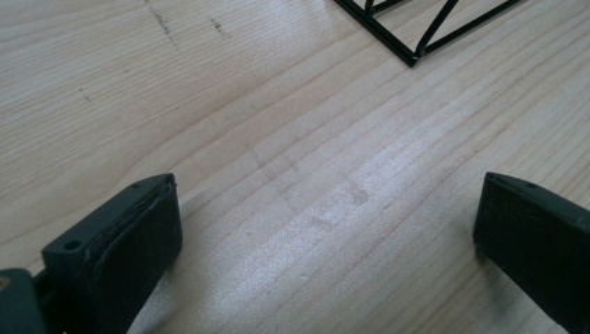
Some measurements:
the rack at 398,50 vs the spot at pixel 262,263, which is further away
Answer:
The rack at 398,50.
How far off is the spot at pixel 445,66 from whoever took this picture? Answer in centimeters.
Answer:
12.9 centimeters.
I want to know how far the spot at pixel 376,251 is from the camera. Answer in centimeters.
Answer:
9.5 centimeters.
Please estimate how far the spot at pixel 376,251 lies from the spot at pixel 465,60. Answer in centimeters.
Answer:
9.4 centimeters.
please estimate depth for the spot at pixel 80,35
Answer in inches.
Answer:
5.5 inches.
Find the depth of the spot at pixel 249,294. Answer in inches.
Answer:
3.6 inches.
